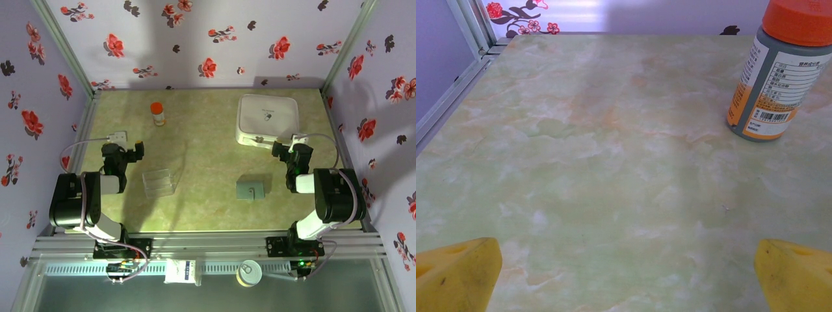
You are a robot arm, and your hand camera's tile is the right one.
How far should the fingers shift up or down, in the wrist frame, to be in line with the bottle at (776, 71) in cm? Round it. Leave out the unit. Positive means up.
4

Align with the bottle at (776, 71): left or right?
right

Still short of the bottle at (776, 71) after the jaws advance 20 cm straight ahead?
no

